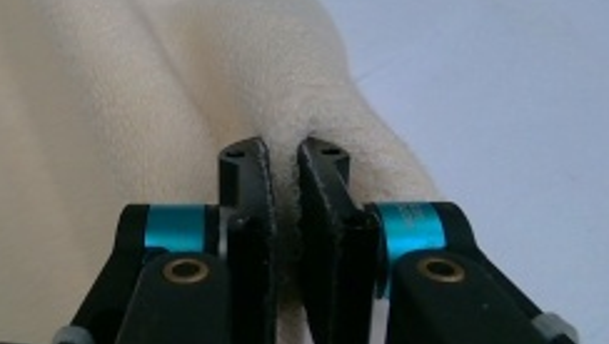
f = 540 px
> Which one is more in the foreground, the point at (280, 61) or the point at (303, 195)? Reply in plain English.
The point at (303, 195) is nearer the lens.
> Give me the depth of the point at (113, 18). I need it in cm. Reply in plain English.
The point at (113, 18) sits about 18.5 centimeters away.
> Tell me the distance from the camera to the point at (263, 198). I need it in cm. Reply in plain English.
About 8.9 centimeters.
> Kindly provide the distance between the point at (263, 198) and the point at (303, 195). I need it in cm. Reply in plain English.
Best guess: 2.3 centimeters.
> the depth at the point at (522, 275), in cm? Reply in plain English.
21.5 centimeters, roughly.
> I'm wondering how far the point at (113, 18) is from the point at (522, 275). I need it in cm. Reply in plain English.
roughly 17.7 centimeters
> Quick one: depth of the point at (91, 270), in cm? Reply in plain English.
It's roughly 19.7 centimeters from the lens.
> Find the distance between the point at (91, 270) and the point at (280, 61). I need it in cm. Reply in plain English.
That's roughly 10.8 centimeters.
